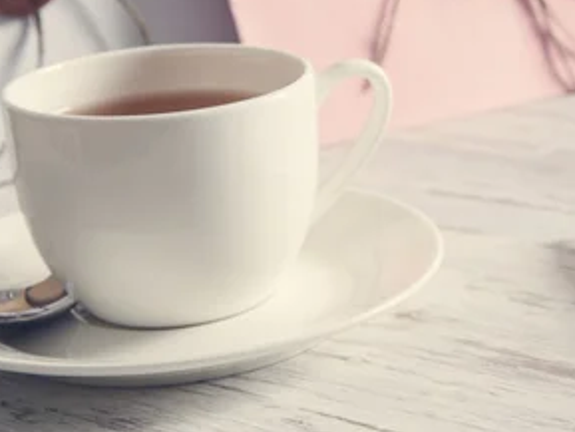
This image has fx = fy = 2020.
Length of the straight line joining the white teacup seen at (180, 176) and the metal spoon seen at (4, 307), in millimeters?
63 mm
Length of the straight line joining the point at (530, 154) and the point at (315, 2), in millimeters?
99 mm
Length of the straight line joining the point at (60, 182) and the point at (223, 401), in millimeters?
71 mm
